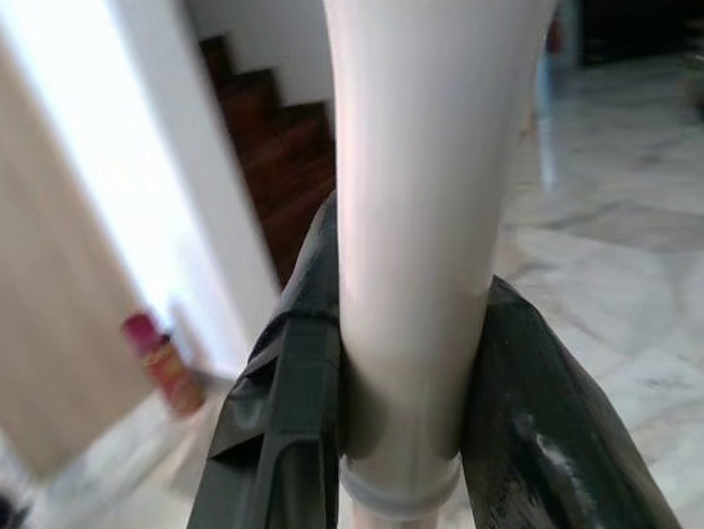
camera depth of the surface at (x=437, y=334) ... 2.6 inches
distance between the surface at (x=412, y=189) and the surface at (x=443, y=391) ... 1.2 inches
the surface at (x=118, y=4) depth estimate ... 35.3 inches
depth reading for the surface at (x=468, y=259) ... 2.4 inches
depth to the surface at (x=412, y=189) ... 2.3 inches
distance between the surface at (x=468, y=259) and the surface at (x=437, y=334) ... 0.4 inches
